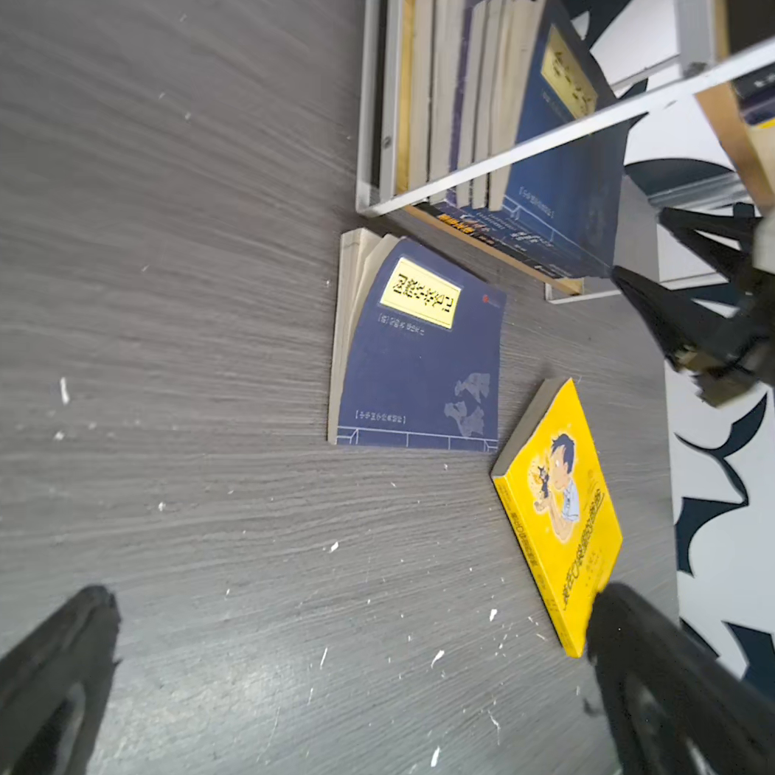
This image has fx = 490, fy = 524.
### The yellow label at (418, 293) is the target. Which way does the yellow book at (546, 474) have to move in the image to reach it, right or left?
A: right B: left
B

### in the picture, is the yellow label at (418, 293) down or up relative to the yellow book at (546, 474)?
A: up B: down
A

